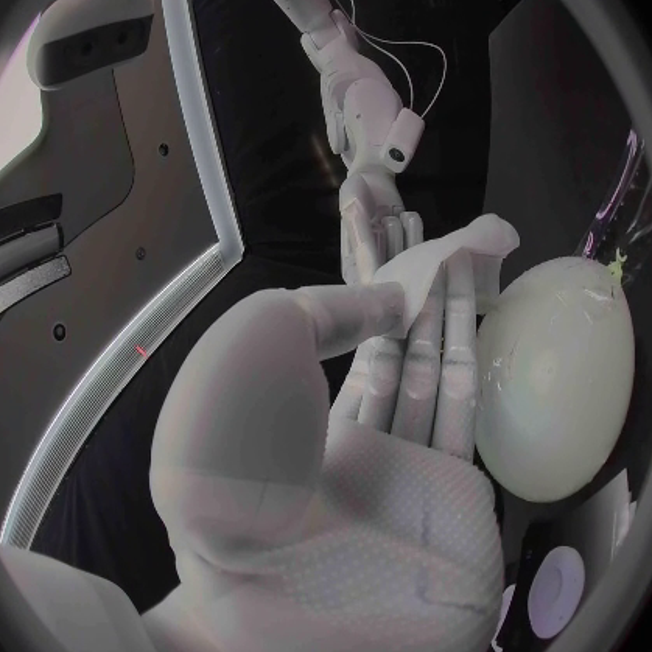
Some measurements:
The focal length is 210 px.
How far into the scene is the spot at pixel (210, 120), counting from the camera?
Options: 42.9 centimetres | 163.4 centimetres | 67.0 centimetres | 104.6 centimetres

104.6 centimetres

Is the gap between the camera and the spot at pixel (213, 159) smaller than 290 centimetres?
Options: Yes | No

Yes

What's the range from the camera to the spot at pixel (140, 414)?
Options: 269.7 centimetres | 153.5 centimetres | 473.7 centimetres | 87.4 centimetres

87.4 centimetres

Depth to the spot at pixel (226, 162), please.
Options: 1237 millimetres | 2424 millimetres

1237 millimetres

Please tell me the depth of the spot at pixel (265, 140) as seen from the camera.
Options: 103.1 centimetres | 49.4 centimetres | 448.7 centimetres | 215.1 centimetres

103.1 centimetres

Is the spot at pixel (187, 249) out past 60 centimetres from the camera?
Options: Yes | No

Yes

